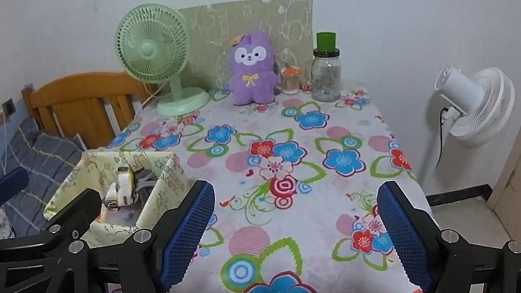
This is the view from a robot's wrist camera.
Would a robot that picked up the pale yellow fabric box seen at 95,170 and carried it to the white floor fan need to move it farther from the camera or closer to the camera? farther
Right or left: which way would the white floor fan need to move to be horizontally centred in the frame? left
Would the gripper, opening to 18 centimeters, be too small for the purple plush toy? Reply YES or NO. NO.
Toward the purple plush toy: must the white floor fan shift left or right in the frame? left
Horizontal position check: is the pale yellow fabric box seen at 95,170 right or left of the purple plush toy in the image? left
Tell me whether the pale yellow fabric box seen at 95,170 needs to go down or up in the image to reach the white floor fan. up
Imagine the robot picked up the purple plush toy and placed it at the pale yellow fabric box seen at 95,170. Would it have moved the object closer to the camera or farther from the camera? closer
